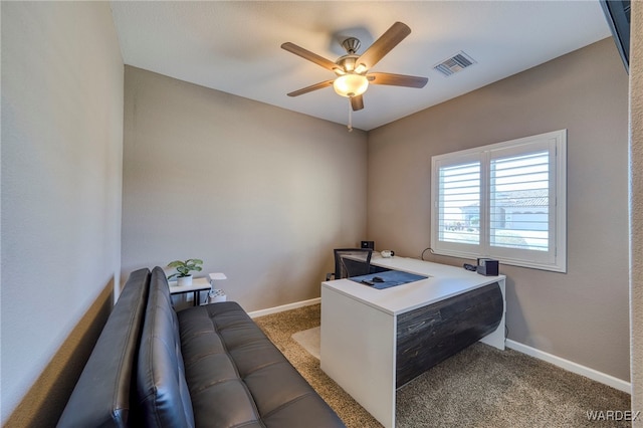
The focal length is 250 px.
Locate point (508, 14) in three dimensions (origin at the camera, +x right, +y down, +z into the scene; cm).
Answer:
(131, -140, 172)

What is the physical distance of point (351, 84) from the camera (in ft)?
6.41

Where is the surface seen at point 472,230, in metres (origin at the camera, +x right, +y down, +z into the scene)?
(1.69, 0.18, 2.74)

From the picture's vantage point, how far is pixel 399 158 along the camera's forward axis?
3584 mm

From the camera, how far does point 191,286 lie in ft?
7.84

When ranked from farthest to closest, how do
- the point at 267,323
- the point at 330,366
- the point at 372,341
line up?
the point at 267,323 > the point at 330,366 > the point at 372,341

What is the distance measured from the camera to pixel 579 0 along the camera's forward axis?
5.23 ft

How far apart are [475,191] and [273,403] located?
272cm

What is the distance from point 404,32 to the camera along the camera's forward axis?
4.96 feet

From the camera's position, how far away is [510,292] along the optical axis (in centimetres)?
241

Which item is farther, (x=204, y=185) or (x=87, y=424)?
(x=204, y=185)

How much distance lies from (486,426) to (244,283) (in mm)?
2503

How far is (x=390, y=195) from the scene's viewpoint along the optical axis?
373 centimetres

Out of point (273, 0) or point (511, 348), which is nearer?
point (273, 0)

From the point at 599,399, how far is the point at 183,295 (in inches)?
144

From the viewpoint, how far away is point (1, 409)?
0.56m

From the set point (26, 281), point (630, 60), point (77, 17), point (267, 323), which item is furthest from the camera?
point (267, 323)

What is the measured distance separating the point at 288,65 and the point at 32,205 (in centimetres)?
218

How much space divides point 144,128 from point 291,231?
1975mm

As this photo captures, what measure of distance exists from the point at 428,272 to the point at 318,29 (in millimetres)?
2347

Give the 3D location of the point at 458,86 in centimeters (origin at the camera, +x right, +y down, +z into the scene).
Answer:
(150, -139, 268)

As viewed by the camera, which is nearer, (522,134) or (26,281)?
(26,281)

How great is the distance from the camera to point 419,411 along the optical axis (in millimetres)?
1651
